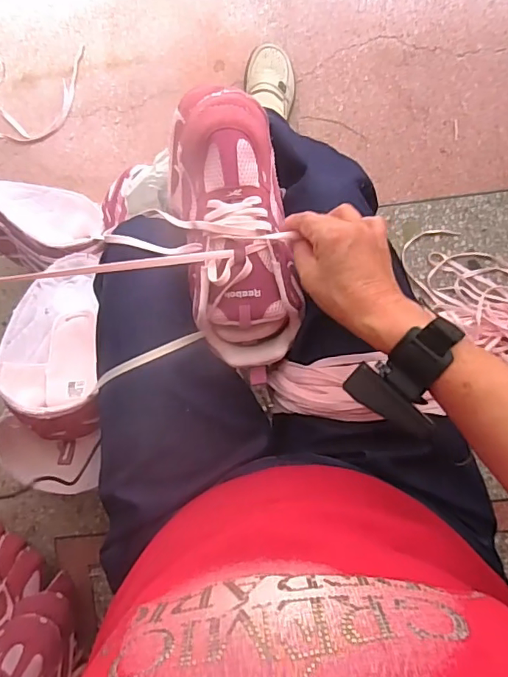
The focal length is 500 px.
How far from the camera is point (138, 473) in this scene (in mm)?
484

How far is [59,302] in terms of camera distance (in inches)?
27.05

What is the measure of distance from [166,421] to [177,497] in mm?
69

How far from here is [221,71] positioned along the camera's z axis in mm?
897

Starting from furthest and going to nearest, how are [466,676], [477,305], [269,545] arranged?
[477,305]
[269,545]
[466,676]

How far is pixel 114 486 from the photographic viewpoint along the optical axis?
0.494 metres

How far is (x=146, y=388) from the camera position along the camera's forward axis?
0.486 metres

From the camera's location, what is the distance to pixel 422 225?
903mm

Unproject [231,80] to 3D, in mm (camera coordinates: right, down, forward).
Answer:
(-42, -483, 899)

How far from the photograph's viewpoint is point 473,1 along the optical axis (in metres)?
0.906

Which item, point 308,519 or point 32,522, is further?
point 32,522

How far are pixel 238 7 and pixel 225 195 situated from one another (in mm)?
662

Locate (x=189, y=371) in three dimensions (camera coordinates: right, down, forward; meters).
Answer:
(-0.062, 0.030, 0.485)

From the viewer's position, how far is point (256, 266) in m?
0.463

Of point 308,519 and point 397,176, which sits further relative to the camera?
point 397,176

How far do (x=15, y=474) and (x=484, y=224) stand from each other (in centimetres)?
87.9

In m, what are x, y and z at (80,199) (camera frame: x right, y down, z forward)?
(-0.292, -0.235, 0.816)

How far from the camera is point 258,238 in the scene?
1.513 feet

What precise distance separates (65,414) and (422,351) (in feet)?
1.312

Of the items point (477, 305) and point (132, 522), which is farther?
point (477, 305)

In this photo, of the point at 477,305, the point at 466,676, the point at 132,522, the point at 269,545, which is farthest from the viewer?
the point at 477,305

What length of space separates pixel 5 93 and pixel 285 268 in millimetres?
787

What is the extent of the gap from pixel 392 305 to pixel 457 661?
226mm
